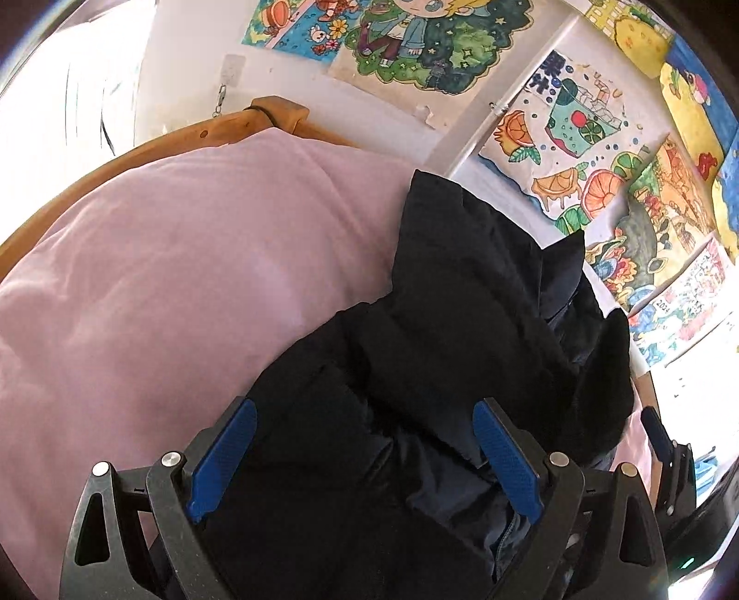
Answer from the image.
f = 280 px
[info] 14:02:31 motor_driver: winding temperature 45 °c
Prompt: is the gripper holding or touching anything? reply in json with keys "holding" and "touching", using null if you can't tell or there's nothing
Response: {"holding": null, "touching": null}

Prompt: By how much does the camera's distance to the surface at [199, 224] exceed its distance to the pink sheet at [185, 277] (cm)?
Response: 2.2

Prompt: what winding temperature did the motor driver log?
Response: 45 °c

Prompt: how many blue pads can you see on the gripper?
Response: two blue pads

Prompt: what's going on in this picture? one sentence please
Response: a gripper with two open jaws is over a black garment lying on pink bedding, with colorful drawings stuck on the wall behind.

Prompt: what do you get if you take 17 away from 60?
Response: 43

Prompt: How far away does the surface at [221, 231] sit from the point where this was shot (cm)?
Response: 17.2

